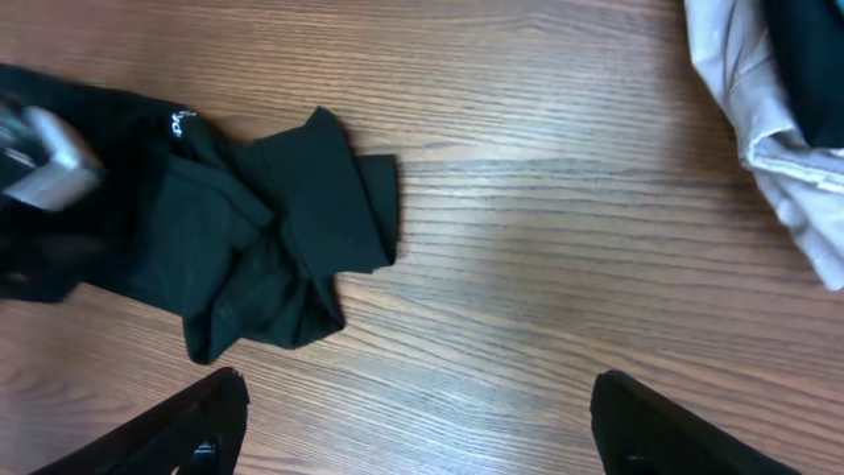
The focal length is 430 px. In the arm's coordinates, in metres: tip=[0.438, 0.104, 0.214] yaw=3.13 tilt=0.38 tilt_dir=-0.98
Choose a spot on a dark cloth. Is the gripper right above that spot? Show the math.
Dark cloth: at (822, 99)
Going straight down, the gripper lands at: (486, 248)
Gap right in the picture ≈ 0.139 m
Gap up in the picture ≈ 0.081 m
Picture right, in the arm's axes = (cos(yaw), sin(yaw)) = (cos(3.13), sin(3.13)) = (-1.000, 0.012)
Picture up, in the arm's axes = (-sin(yaw), cos(yaw)) = (-0.012, -1.000)
Move = gap right * picture right + gap up * picture up = 0.139 * (-1.000, 0.012) + 0.081 * (-0.012, -1.000) = (-0.140, -0.079) m
New position = tip + move = (0.438, 0.104) + (-0.140, -0.079) = (0.298, 0.025) m
Length of the move = sqrt((-0.140)^2 + (-0.079)^2) = 0.161 m
Lined up (within 0.02 m)? 0.161 >= 0.02, so no
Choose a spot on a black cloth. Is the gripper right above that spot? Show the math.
Black cloth: at (227, 222)
Going straight down, the gripper lands at: (486, 248)
Gap right in the picture ≈ -0.200 m
Gap up in the picture ≈ 0.016 m
Picture right, in the arm's axes = (cos(yaw), sin(yaw)) = (cos(3.13), sin(3.13)) = (-1.000, 0.012)
Picture up, in the arm's axes = (-sin(yaw), cos(yaw)) = (-0.012, -1.000)
Move = gap right * picture right + gap up * picture up = -0.200 * (-1.000, 0.012) + 0.016 * (-0.012, -1.000) = (0.200, -0.018) m
New position = tip + move = (0.438, 0.104) + (0.200, -0.018) = (0.638, 0.086) m
Length of the move = sqrt(0.200^2 + (-0.018)^2) = 0.201 m
Lined up (within 0.02 m)? 0.201 >= 0.02, so no
